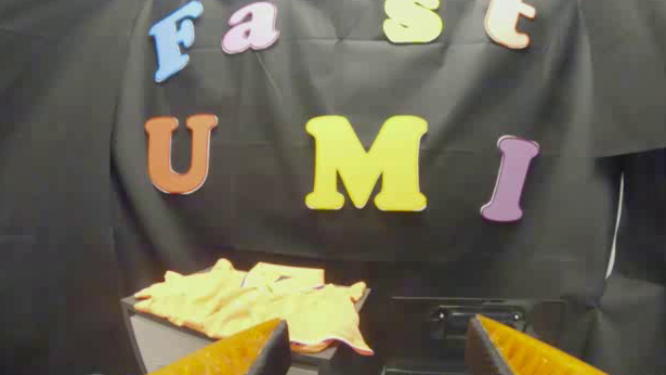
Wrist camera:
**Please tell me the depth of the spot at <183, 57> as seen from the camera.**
The spot at <183, 57> lies at roughly 45.2 inches from the camera.

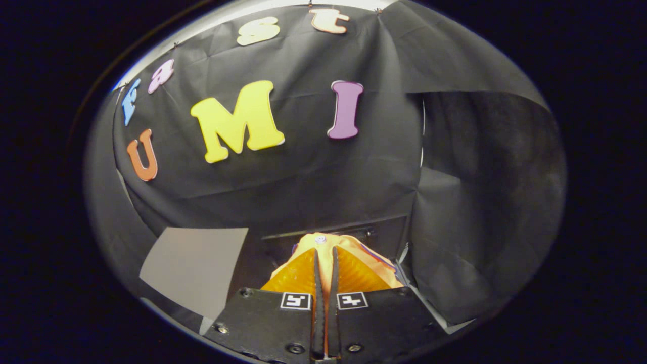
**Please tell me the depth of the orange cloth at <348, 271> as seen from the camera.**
The orange cloth at <348, 271> lies at roughly 3.9 inches from the camera.

